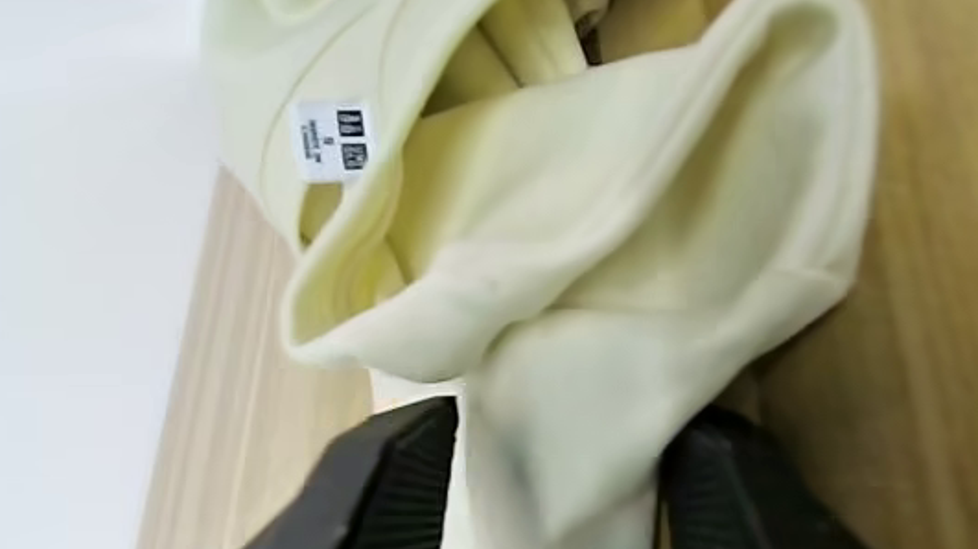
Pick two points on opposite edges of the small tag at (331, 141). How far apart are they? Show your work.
Physical size ≈ 1.8 cm
Opposite edges: (331, 102), (331, 181)
Size in the image = 181 − 102 = 79 px
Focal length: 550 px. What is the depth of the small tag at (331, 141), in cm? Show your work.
Depth = focal length × physical size ÷ size in the image = 550 × 1.8 ÷ 79 = 12.5 cm
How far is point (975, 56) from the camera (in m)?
0.077
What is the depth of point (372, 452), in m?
0.072
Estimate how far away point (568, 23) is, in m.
0.115
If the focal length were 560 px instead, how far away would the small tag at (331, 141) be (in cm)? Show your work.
Depth = focal length × physical size ÷ size in the image = 560 × 1.8 ÷ 79 = 12.8 cm
